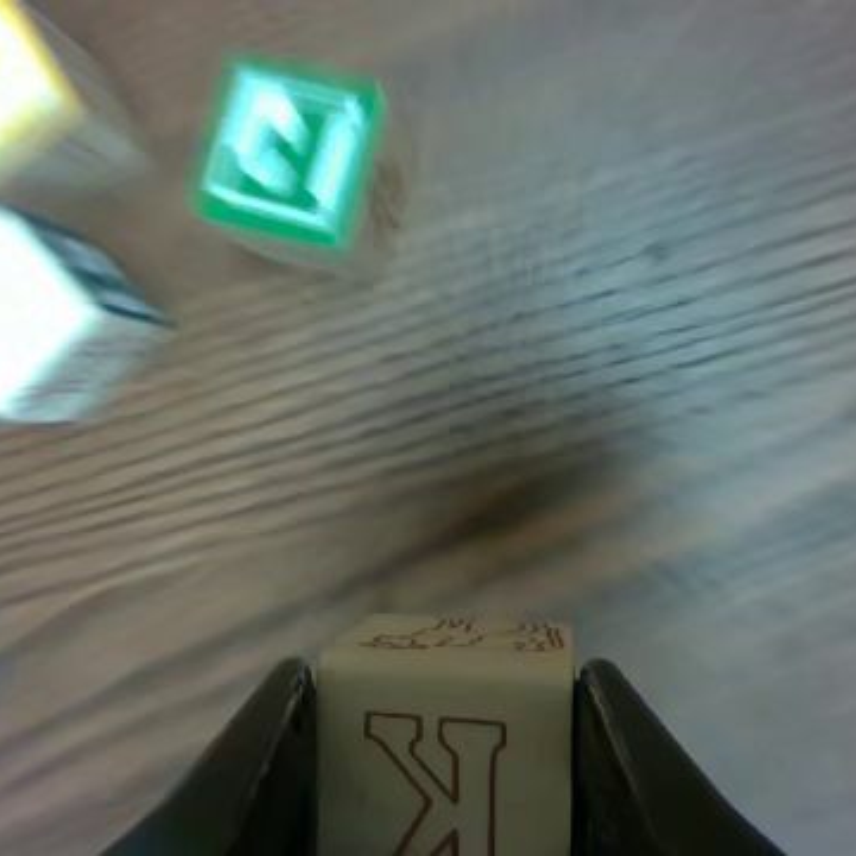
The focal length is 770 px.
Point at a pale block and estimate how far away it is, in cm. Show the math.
Pixel: (441, 688)
Opposite edges: (319, 735), (571, 735)
Apparent size = 571 - 319 = 252 px
True size ≈ 2.8 cm
Depth = focal length · true size / apparent size = 770 · 2.8 / 252 = 8.6 cm
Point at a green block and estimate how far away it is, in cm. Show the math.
Pixel: (284, 167)
Opposite edges: (266, 239), (307, 71)
Apparent size = √((307 - 266)² + (239 - 71)²) = 173 px
True size ≈ 3.0 cm
Depth = focal length · true size / apparent size = 770 · 3.0 / 173 = 13.4 cm
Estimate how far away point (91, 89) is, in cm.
16.0
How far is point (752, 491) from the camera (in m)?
0.150
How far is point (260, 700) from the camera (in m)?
0.082
